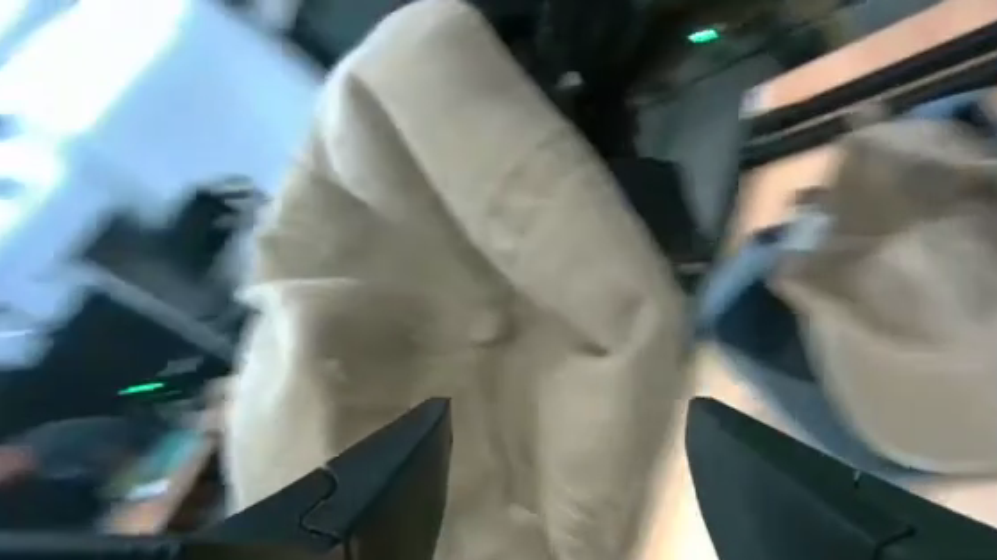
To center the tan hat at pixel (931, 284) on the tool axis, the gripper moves 29.9 cm right and 6.0 cm down.
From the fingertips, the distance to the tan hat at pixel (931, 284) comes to 43.9 cm.
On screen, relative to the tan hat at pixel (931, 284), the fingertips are lower.
